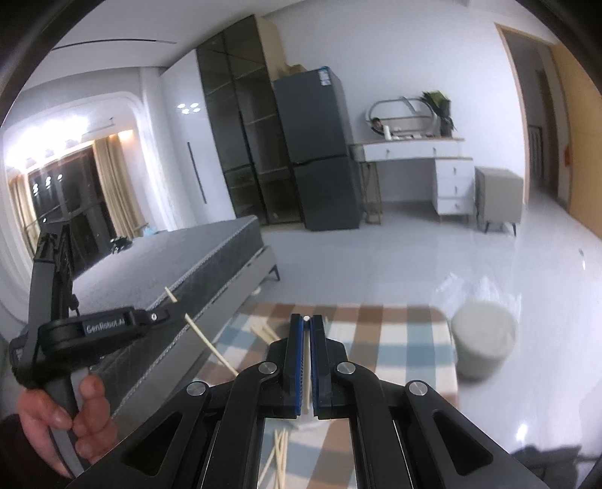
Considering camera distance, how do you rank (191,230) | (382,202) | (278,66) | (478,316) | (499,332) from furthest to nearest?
(382,202) → (278,66) → (191,230) → (478,316) → (499,332)

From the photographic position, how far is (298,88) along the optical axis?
1469mm

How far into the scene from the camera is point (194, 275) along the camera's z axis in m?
0.88

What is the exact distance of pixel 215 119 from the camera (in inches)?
75.61

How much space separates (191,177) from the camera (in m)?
2.39

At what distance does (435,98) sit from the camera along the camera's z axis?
1.40 meters

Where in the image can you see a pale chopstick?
[307,376]

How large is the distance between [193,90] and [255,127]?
996 millimetres

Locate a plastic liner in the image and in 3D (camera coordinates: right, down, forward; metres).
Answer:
[484,348], at (0.546, 0.268, 0.523)

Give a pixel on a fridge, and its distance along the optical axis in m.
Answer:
(316, 158), 1.749 m

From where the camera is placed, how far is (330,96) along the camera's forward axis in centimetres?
144.5

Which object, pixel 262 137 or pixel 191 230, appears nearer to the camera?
pixel 191 230

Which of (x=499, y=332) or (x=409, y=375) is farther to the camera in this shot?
(x=499, y=332)

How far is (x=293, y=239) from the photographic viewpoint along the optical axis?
2.08 meters

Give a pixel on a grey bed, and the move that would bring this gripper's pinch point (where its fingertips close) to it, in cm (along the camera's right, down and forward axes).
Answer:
(169, 278), offset (-56.4, 3.5, 70.5)

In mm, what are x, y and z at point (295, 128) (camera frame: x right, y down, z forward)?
(-94, -1078, 1653)

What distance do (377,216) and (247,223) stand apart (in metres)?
1.33

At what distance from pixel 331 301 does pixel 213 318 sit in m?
0.61

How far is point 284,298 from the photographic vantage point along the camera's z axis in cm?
133.2

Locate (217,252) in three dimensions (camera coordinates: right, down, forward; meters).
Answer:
(-0.409, -0.039, 1.006)

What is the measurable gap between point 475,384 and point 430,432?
86.0 centimetres
